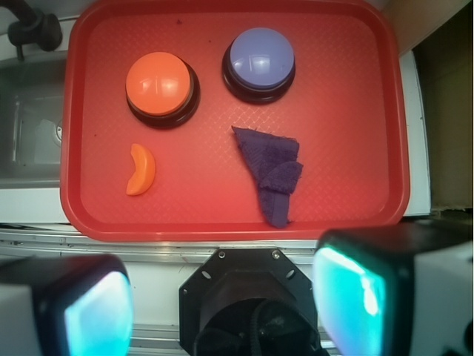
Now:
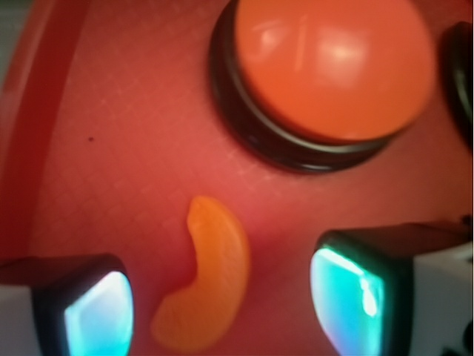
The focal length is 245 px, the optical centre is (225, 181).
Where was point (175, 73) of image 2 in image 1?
[118, 106]
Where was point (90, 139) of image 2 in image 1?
[95, 135]
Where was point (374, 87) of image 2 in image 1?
[168, 96]
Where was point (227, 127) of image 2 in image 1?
[140, 119]
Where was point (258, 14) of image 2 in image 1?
[132, 85]
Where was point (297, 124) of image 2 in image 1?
[149, 112]
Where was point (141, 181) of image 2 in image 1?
[114, 144]
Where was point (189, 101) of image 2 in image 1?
[125, 114]
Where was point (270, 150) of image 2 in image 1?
[151, 123]
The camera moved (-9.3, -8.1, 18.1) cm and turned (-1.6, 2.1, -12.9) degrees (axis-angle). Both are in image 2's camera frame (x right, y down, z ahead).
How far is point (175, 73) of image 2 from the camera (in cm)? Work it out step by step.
Same point in image 1: (118, 106)
Lens distortion: small
With the camera's turn undone = (118, 106) rotated by (1.6, -2.1, 12.9) degrees = (127, 74)
Shift in x = 127 - 175 = -48 px
Pixels from centre = 127 - 225 = -98 px
Depth = (focal length * move right - pixels from centre * move ahead) / shift = (245 * (-9.3) - (-98) * 18.1) / (-48) = (-2278.5 - (-1773.8)) / (-48) = -504.7 / (-48) = 10.5 cm
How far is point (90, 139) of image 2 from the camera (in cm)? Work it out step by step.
Same point in image 1: (95, 135)
Lens distortion: small
With the camera's turn undone = (95, 135) rotated by (1.6, -2.1, 12.9) degrees = (97, 97)
Shift in y = 97 - 139 = -42 px
Pixels from centre = 97 - 181 = -84 px
Depth = (focal length * move down - pixels from centre * move ahead) / shift = (245 * (-8.1) - (-84) * 18.1) / (-42) = (-1984.5 - (-1520.4)) / (-42) = -464.1 / (-42) = 11.1 cm
